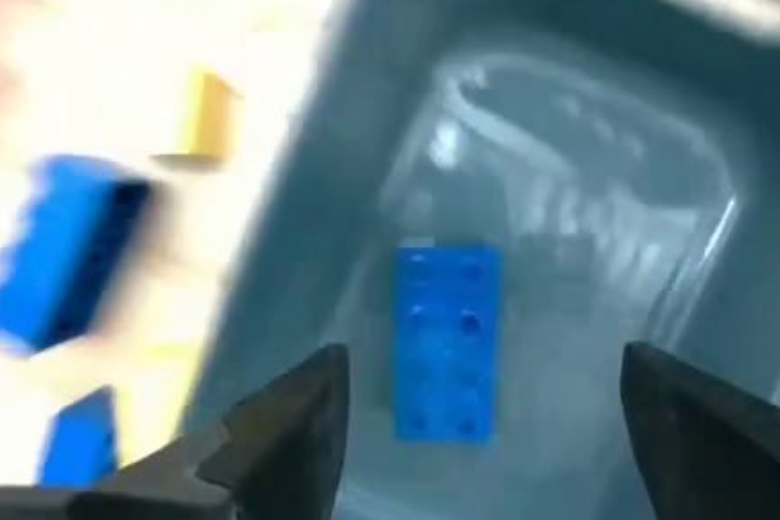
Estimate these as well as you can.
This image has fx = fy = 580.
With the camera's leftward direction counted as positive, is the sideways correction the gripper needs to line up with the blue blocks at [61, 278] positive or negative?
positive
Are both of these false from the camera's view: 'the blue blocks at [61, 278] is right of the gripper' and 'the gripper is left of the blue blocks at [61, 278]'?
yes
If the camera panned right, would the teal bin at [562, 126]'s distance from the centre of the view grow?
no
